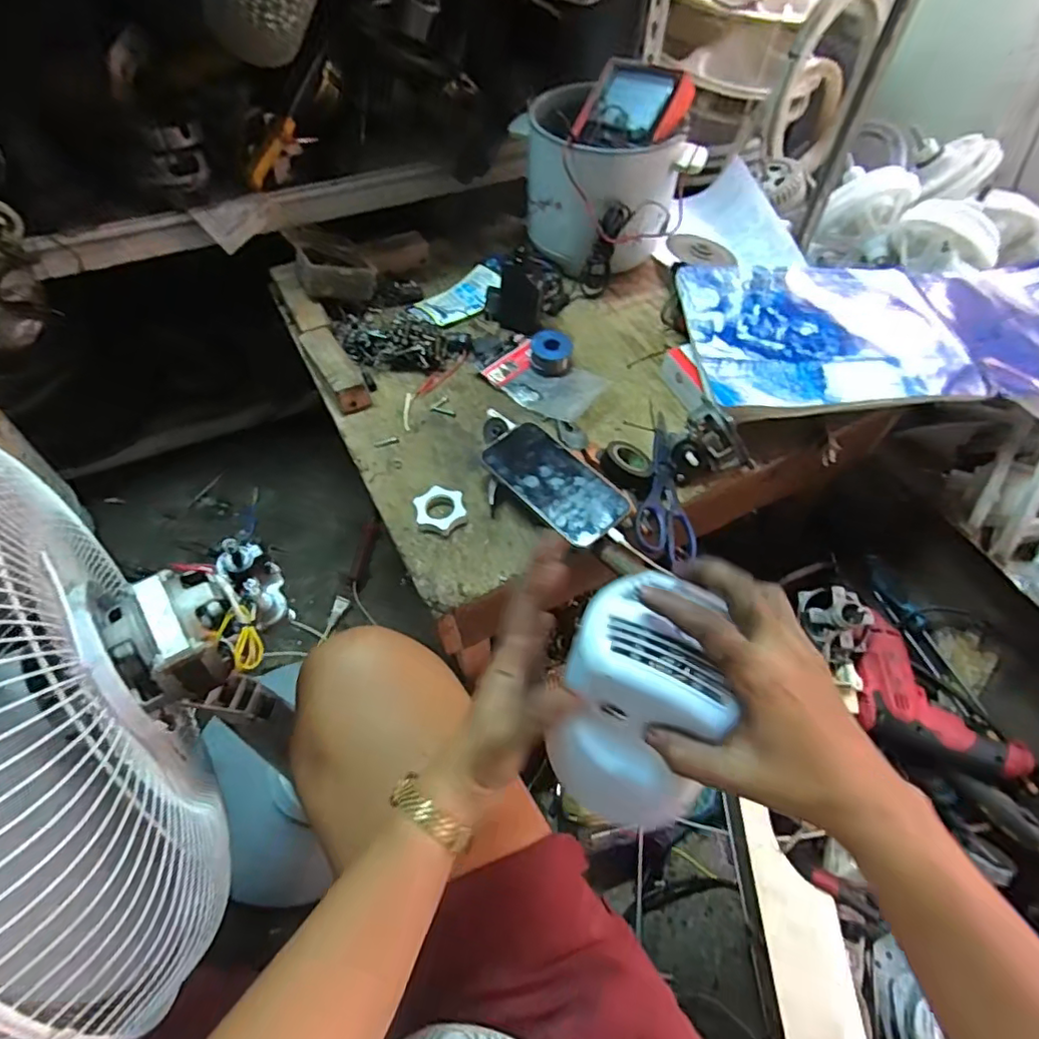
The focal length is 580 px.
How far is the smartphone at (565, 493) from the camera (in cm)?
60.6
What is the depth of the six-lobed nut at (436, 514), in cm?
61.5
